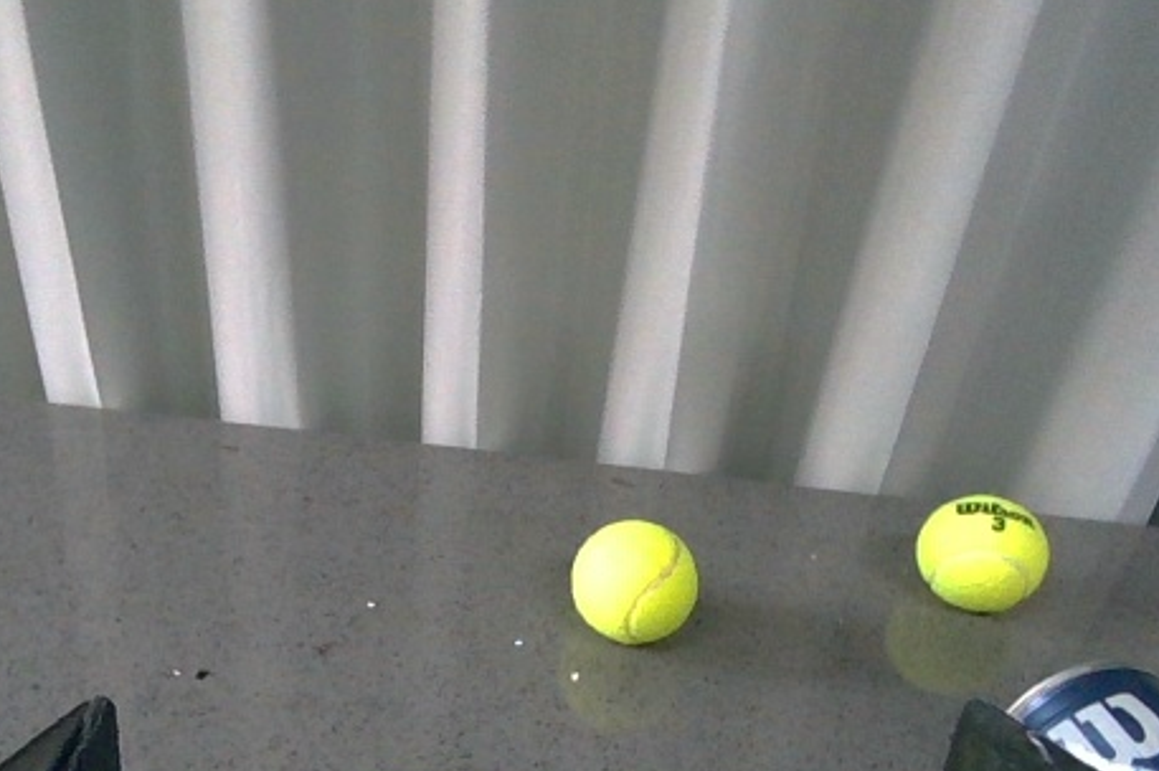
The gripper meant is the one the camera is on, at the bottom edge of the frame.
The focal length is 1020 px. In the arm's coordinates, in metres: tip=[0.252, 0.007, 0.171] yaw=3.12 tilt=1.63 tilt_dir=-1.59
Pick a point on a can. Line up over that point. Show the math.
Can: pixel (1112, 716)
Going straight down, the gripper lands: below the picture
Offset right in the picture: about 0.236 m
Offset up in the picture: about 0.206 m
Picture right, in the arm's axes = (cos(yaw), sin(yaw)) = (cos(3.12), sin(3.12)) = (-1.000, 0.022)
Picture up, in the arm's axes = (-sin(yaw), cos(yaw)) = (-0.022, -1.000)
Move = offset right * picture right + offset up * picture up = 0.236 * (-1.000, 0.022) + 0.206 * (-0.022, -1.000) = (-0.241, -0.201) m
New position = tip + move = (0.252, 0.007) + (-0.241, -0.201) = (0.011, -0.194) m
Length of the move = sqrt((-0.241)^2 + (-0.201)^2) = 0.314 m
Already lined up (within 0.02 m)? 0.314 >= 0.02, so no
